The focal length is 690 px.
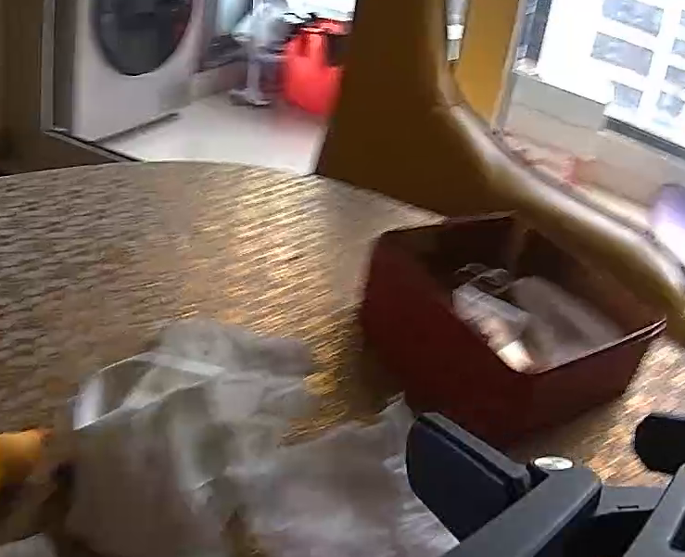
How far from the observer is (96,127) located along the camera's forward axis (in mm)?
1909

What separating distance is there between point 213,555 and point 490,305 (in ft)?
0.92

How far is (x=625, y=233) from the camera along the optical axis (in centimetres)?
93.0

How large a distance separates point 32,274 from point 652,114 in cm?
252.6

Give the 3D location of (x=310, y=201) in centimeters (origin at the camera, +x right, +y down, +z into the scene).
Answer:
(-3.1, -7.7, 69.8)

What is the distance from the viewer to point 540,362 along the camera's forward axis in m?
0.50

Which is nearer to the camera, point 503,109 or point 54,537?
point 54,537

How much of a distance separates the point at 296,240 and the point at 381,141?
0.42 m

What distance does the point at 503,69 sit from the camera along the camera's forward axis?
1138 millimetres

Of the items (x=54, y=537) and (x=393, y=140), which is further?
(x=393, y=140)

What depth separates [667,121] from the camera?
244.3 cm

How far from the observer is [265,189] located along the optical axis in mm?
700

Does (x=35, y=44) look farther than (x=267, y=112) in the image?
No

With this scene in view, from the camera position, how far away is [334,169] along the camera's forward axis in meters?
1.05

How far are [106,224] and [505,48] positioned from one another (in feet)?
2.64

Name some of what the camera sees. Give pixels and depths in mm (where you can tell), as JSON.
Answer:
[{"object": "crumpled white soft bag", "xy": [174, 454], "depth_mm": 313}, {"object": "clear plastic bag", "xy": [339, 517]}, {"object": "washing machine", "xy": [132, 7], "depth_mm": 1847}, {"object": "red box", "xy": [508, 334]}]

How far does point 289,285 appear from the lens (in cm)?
55.6

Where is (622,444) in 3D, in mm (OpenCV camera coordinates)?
(209, 119, 469)
